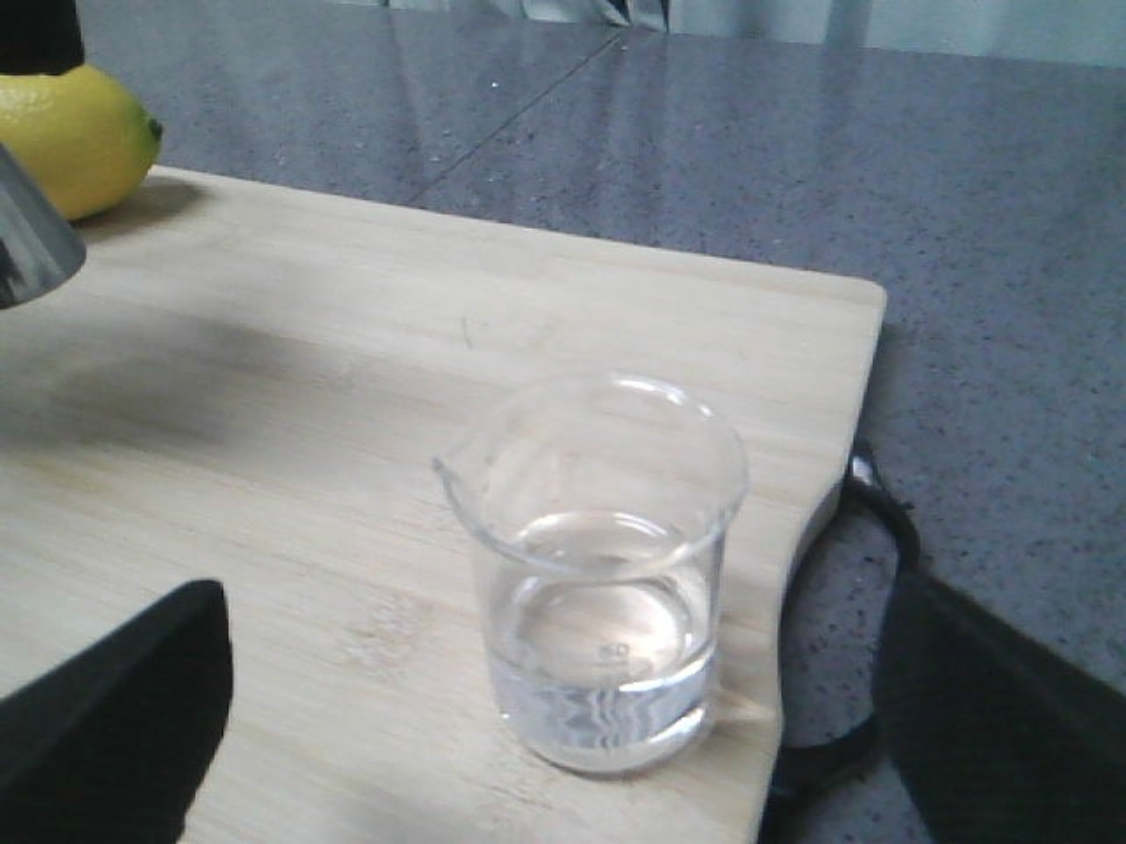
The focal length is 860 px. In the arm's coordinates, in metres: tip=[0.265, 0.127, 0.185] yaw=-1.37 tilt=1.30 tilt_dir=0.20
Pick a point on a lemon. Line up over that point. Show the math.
Lemon: at (76, 127)
Spot straight below the gripper: (581, 837)
Offset right in the image ≈ -0.175 m
Offset up in the image ≈ 0.242 m
Image right, in the arm's axes = (cos(yaw), sin(yaw)) = (cos(-1.37), sin(-1.37)) = (0.199, -0.980)
Image up, in the arm's axes = (-sin(yaw), cos(yaw)) = (0.980, 0.199)
Move = offset right * image right + offset up * image up = -0.175 * (0.199, -0.980) + 0.242 * (0.980, 0.199) = (0.202, 0.220) m
New position = tip + move = (0.265, 0.127) + (0.202, 0.220) = (0.467, 0.347) m
Length of the move = sqrt(0.202^2 + 0.220^2) = 0.299 m
Already lined up (within 0.02 m)? 0.299 >= 0.02, so no
